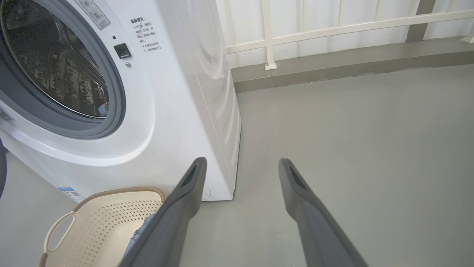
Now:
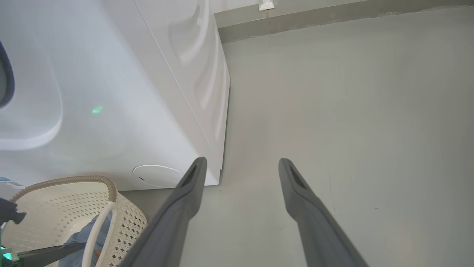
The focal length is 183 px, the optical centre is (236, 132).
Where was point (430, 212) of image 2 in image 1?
[385, 224]
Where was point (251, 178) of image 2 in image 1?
[256, 196]
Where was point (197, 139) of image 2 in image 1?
[222, 164]
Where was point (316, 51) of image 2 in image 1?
[308, 103]
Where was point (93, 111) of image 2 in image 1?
[165, 144]
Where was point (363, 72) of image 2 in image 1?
[343, 120]
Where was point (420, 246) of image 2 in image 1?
[376, 246]
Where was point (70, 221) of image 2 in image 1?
[114, 225]
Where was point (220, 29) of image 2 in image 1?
[235, 83]
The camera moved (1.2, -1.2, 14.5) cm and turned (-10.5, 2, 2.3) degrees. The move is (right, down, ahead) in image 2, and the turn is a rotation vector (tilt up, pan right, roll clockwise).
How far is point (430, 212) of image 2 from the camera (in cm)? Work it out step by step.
Same point in image 1: (385, 224)
Lens distortion: too large to triangulate
Estimated depth ≈ 25.1 cm
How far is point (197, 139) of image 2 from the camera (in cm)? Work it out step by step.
Same point in image 1: (222, 164)
Lens distortion: small
Without the rotation = (222, 164) rotated by (10.5, -2, -2.3) degrees = (216, 131)
Parallax in x = 216 - 197 = 19 px
Pixels from centre = 216 - 236 = -20 px
Depth = (focal length · move right - pixels from centre · move ahead) / parallax = (183 · 1.2 - (-20) · 14.5) / 19 = (219.6 - (-290)) / 19 = 509.6 / 19 = 26.8 cm
